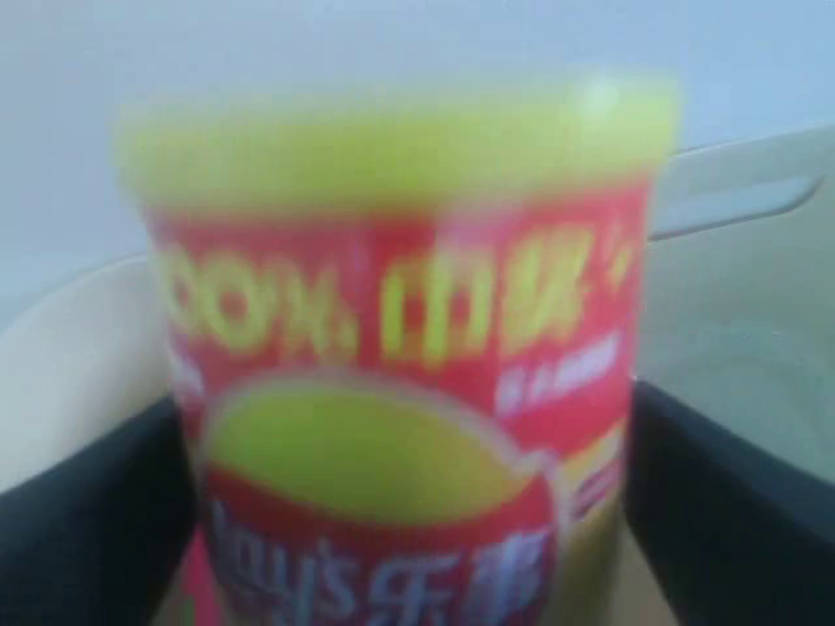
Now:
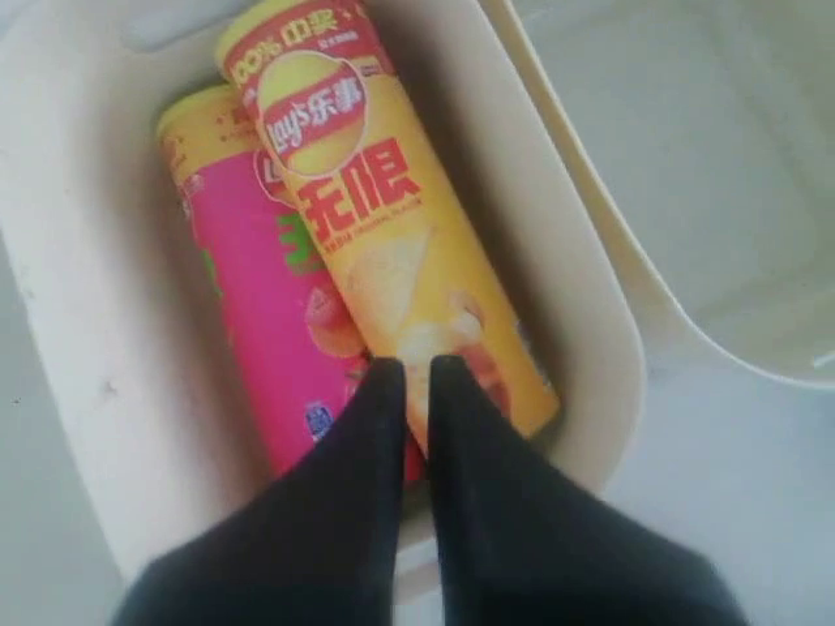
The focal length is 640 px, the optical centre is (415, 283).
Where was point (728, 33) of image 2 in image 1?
[834, 390]
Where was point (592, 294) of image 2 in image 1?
out of view
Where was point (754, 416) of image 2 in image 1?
out of view
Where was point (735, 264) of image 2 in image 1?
out of view
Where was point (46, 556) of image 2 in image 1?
out of view
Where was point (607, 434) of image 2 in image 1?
out of view
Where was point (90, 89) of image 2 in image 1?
[116, 347]
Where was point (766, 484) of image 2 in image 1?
out of view
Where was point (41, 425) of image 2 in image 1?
out of view
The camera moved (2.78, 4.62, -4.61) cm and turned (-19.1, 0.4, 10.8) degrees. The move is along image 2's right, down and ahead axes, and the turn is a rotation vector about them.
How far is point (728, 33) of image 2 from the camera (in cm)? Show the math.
Match in image 1: (834, 390)
Lens distortion: small
Corrected for the turn = (834, 390) rotated by (19.1, -0.4, -10.8) degrees = (829, 94)
Shift in x = 829 - 728 = 101 px
Pixels from centre = 829 - 415 = 414 px
Depth = (focal length × move right - pixels from centre × move ahead) / shift = (640 × 2.78 - 414 × (-4.61)) / 101 = (1779.2 - (-1908.54)) / 101 = 3687.74 / 101 = 36.5 cm
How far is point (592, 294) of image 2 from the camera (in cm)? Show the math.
Match in image 1: out of view, so can't triangulate
Depth by eye ≈ 21.3 cm
